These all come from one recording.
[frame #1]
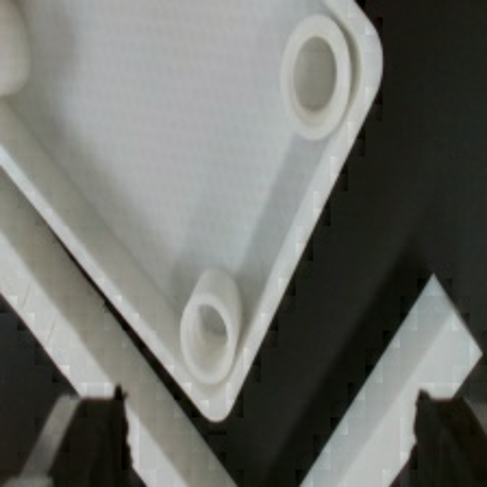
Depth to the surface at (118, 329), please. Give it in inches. 9 in
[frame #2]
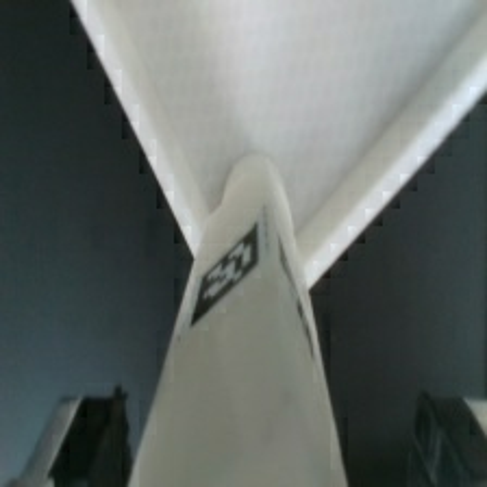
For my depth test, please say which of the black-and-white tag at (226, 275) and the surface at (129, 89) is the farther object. the surface at (129, 89)
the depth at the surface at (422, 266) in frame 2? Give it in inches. 7 in
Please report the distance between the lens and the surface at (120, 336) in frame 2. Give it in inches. 8 in
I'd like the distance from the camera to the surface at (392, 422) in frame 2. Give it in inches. 8 in
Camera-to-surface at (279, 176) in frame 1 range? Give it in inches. 8 in
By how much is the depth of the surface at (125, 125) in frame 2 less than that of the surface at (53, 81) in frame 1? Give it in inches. 2 in
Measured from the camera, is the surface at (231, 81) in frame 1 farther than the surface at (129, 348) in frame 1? no
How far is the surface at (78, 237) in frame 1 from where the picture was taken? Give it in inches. 8 in
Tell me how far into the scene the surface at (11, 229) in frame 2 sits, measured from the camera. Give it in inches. 7 in
